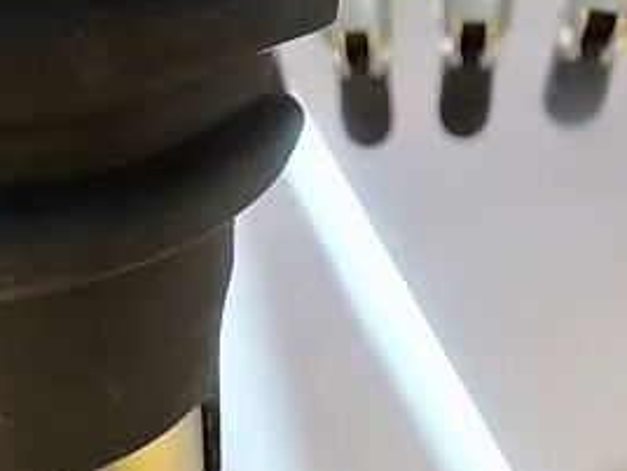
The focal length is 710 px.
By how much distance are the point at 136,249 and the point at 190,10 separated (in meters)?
0.016

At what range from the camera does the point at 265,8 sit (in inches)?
1.91

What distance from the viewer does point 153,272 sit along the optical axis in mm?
61

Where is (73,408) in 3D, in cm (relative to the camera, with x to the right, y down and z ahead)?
(-2.4, 1.7, 7.5)

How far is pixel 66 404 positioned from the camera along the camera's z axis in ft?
0.243

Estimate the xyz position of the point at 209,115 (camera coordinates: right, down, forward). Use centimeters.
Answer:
(-0.7, -0.9, 5.1)

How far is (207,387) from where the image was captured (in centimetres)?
8.8

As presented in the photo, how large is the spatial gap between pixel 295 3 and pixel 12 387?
1.45 inches

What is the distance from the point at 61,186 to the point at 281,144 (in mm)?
17

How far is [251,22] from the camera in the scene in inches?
1.89

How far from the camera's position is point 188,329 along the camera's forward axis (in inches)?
2.97

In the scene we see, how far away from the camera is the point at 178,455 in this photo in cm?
8.9

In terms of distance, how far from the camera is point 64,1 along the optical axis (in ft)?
0.139

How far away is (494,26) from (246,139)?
0.290 ft

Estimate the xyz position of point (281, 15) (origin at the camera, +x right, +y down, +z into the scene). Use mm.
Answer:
(-2, -16, 50)

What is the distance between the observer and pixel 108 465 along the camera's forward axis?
8.4cm
